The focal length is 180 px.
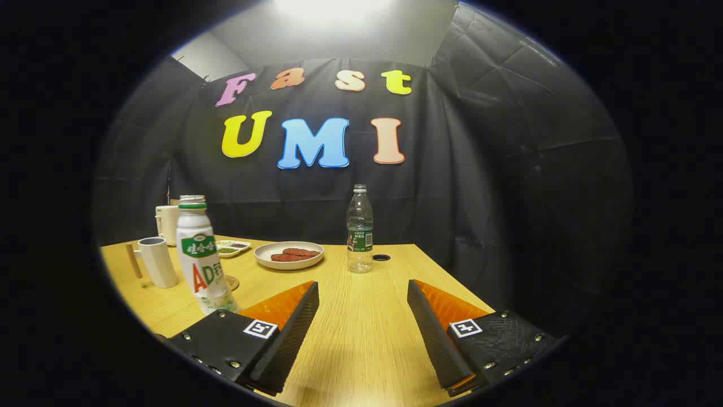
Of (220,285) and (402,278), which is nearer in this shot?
(220,285)

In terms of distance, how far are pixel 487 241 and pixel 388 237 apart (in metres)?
0.426

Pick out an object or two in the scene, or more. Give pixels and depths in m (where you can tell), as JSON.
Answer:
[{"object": "round coaster", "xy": [231, 282], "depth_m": 0.264}, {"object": "cream container", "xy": [168, 222]}]

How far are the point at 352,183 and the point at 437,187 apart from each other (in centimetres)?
37.2

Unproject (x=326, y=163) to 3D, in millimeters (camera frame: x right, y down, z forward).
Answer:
(-170, -235, 773)

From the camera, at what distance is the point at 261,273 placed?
337 millimetres

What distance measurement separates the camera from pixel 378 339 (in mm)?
160

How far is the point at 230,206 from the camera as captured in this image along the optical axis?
2.479ft

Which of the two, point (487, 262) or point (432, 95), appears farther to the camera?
point (432, 95)

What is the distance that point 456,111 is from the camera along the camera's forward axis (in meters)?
0.692

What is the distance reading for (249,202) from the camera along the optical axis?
76.1cm

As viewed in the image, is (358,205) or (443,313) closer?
(443,313)

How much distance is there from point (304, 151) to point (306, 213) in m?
0.318

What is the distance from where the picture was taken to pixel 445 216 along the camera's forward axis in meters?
0.748

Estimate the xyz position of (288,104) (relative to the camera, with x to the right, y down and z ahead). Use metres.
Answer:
(-0.398, -0.631, 0.749)

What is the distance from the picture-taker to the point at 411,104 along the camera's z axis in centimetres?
77.7

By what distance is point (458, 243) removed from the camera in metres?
0.710

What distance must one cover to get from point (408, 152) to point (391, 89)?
0.432m
